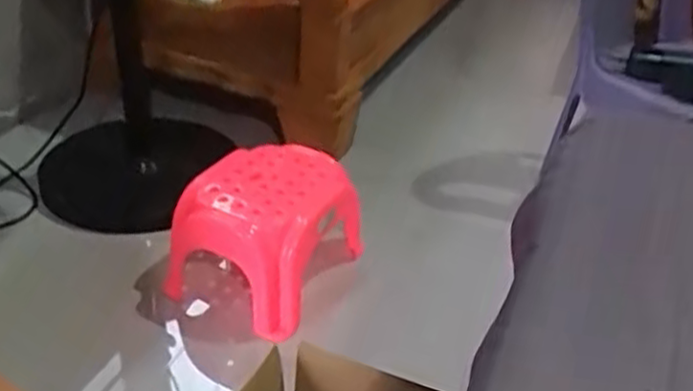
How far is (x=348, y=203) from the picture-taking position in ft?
4.57

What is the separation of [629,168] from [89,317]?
4.041ft

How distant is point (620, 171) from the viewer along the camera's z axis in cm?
76.1

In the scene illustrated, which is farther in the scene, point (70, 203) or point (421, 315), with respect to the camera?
point (421, 315)

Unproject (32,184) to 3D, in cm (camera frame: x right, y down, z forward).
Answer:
(-66.1, -2.3, 151.8)

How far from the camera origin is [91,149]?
5.416ft

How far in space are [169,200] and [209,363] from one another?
1.472 ft

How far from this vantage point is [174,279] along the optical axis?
1.27 metres

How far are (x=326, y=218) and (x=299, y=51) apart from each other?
1.551ft

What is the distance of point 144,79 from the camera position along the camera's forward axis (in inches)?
61.84

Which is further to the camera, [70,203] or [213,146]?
[70,203]

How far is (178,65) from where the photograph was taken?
1.75m

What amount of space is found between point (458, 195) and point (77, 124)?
0.89 m

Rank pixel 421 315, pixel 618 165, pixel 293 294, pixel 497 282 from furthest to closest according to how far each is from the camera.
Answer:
pixel 421 315 → pixel 497 282 → pixel 293 294 → pixel 618 165

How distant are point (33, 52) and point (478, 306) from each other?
1.23 meters

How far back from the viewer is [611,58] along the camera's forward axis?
55.03 inches

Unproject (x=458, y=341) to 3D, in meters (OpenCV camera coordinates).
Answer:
(0.294, 0.384, 1.900)

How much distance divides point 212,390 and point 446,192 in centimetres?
80.9

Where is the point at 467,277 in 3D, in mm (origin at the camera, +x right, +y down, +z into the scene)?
(293, 198, 1747)

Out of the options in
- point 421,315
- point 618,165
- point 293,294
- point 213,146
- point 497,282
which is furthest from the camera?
point 421,315

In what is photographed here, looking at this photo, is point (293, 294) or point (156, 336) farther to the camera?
point (156, 336)

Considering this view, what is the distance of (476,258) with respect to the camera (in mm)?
1669

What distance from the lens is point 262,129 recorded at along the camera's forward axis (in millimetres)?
1719
